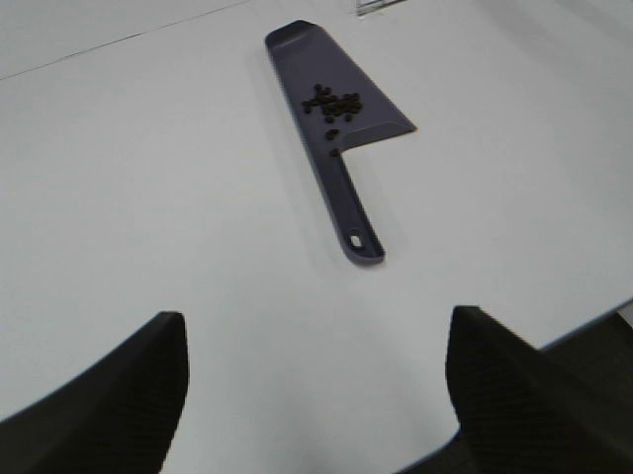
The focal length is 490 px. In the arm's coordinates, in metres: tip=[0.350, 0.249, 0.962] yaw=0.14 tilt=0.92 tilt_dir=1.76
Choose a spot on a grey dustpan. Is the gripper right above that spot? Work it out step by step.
Grey dustpan: at (340, 133)
Going straight down, the gripper lands at: (328, 454)
Offset right in the image ≈ 0.017 m
Offset up in the image ≈ 0.292 m
Image right, in the arm's axes = (cos(yaw), sin(yaw)) = (cos(0.14), sin(0.14)) = (0.990, 0.140)
Image up, in the arm's axes = (-sin(yaw), cos(yaw)) = (-0.140, 0.990)
Move = offset right × image right + offset up × image up = 0.017 × (0.990, 0.140) + 0.292 × (-0.140, 0.990) = (-0.024, 0.291) m
New position = tip + move = (0.350, 0.249) + (-0.024, 0.291) = (0.326, 0.540) m
Distance to move = √((-0.024)² + 0.291²) = 0.292 m
Lined up (within 0.02 m)? 0.292 ≥ 0.02, so no
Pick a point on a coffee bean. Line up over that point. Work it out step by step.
Coffee bean: at (334, 104)
Going straight down, the gripper lands at: (328, 454)
Offset right in the image ≈ 0.011 m
Offset up in the image ≈ 0.331 m
Image right, in the arm's axes = (cos(yaw), sin(yaw)) = (cos(0.14), sin(0.14)) = (0.990, 0.140)
Image up, in the arm's axes = (-sin(yaw), cos(yaw)) = (-0.140, 0.990)
Move = offset right × image right + offset up × image up = 0.011 × (0.990, 0.140) + 0.331 × (-0.140, 0.990) = (-0.035, 0.329) m
New position = tip + move = (0.350, 0.249) + (-0.035, 0.329) = (0.315, 0.578) m
Distance to move = √((-0.035)² + 0.329²) = 0.331 m
Lined up before the move (within 0.02 m)? 0.331 ≥ 0.02, so no
